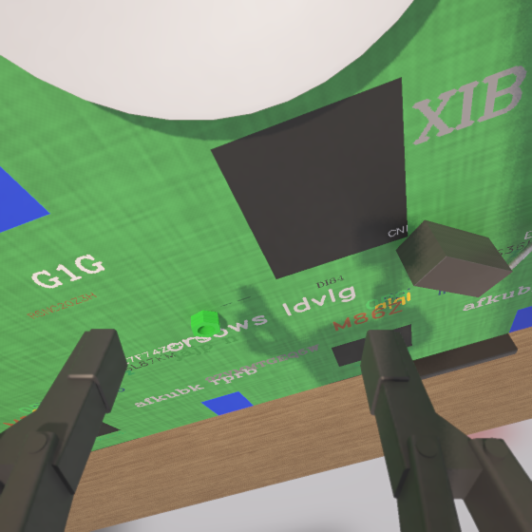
Lateral offset, tool tip to the block at pixel <451, 260>? Round it. Say it as you would aloud.

Eleven centimetres to the right.

What distance along the pointing axis separates the jaws from the block at pixel <451, 260>? Round it. Say it as you would aloud.

Eleven centimetres.

distance from camera to the nut at pixel <204, 320>? Round it. Say it as you would aloud.

Twenty-eight centimetres.

Does the surface at <352, 143> lie closer than 6 centimetres to the tips of the claw? (Y/N)

N.

Left of the end effector or right of it, where's the nut at pixel <204, 320>?

Left.

How far must the fingertips go to be at the surface at <444, 272>? Round it. Say it as you would aloud.

Seventeen centimetres.

For alignment with the surface at <489, 97>, what lateral step should the arm take? Round it. Say it as you would aloud.

Eleven centimetres to the right.

